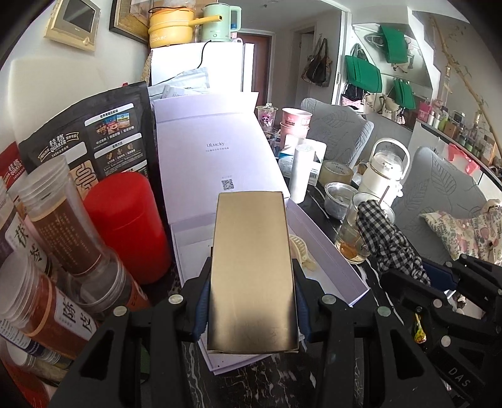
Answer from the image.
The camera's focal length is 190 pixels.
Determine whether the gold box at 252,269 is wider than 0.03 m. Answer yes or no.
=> yes
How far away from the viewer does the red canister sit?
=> 0.185 m
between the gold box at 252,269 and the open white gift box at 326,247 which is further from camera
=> the open white gift box
